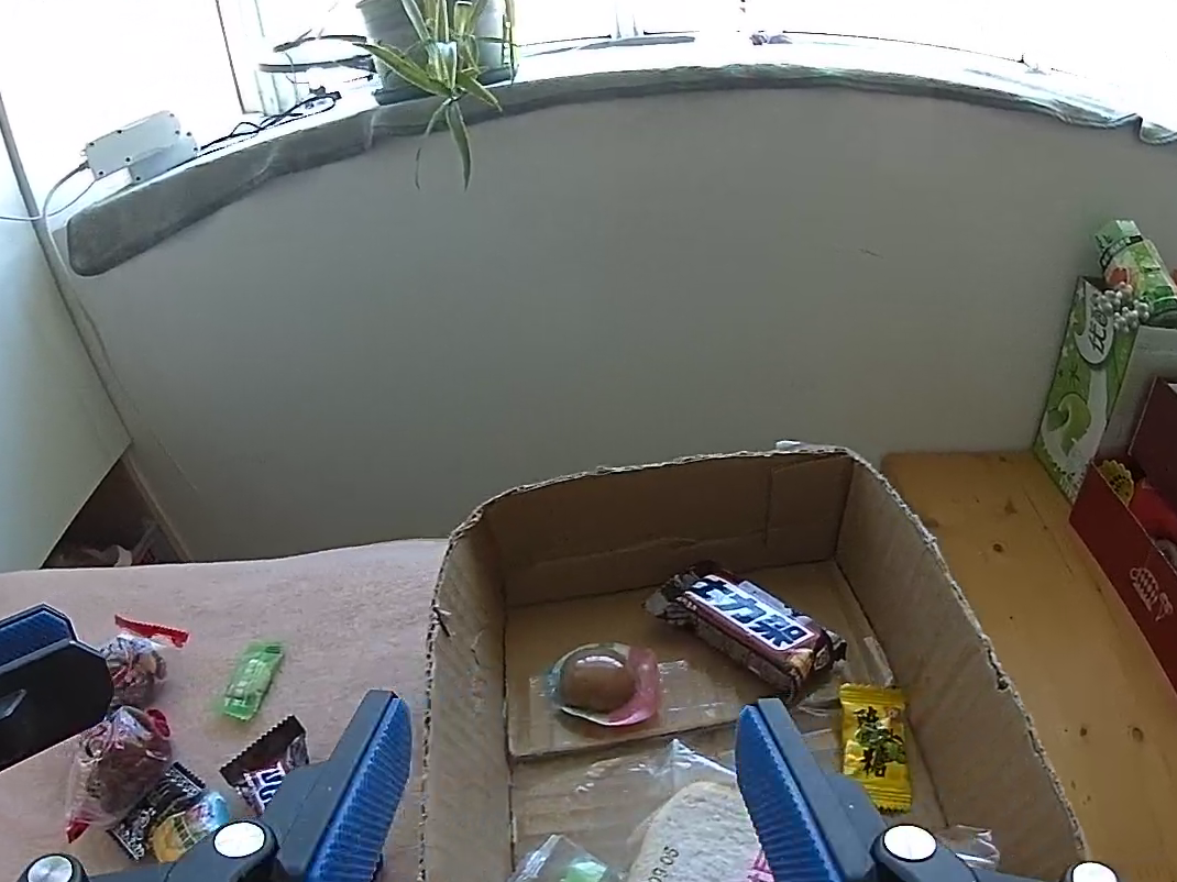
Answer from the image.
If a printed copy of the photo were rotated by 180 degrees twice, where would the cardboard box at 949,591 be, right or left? right
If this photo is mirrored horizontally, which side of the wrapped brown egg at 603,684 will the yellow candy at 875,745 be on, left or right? left
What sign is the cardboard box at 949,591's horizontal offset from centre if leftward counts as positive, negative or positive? negative
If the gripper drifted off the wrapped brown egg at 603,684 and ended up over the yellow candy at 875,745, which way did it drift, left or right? right
